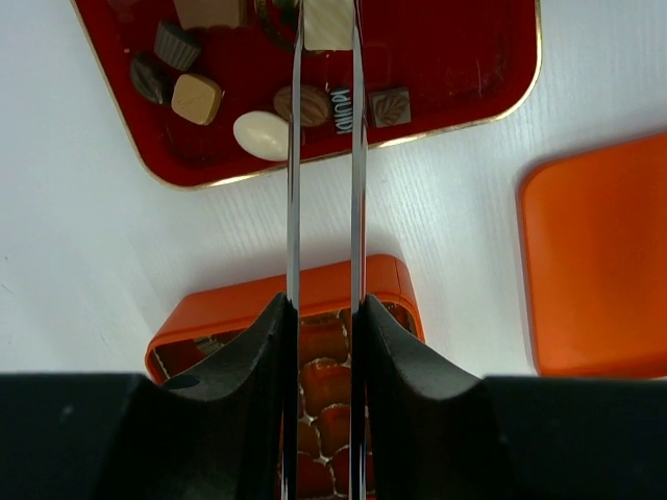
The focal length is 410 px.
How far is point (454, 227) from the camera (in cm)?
27.9
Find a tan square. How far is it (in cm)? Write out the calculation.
Position in the image: (198, 94)
Edges: (174, 91), (218, 106)
Size in pixels = sqrt((218 - 174)**2 + (106 - 91)**2) = 46 px
Actual size ~ 2.6 cm
Depth = focal length * actual size / size in pixels = 410 * 2.6 / 46 = 23.2 cm
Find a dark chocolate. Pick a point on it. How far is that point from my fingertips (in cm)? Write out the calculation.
Where the fingertips would meet: pixel (325, 302), depth ~ 14.9 cm
Dark chocolate: pixel (151, 82), depth ~ 23.9 cm
Ahead = object depth - fingertip depth = 23.9 - 14.9 = 9.0 cm
Right of the fingertips ~ -10.4 cm
Down from the fingertips ~ -11.8 cm
Total distance = sqrt(ahead**2 + right**2 + down**2) = sqrt(9.0**2 + (-10.4)**2 + (-11.8)**2) = 18.1 cm
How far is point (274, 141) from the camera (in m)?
0.24
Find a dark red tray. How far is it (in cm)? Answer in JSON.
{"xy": [464, 56], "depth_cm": 23.2}
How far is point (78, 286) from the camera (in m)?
0.32
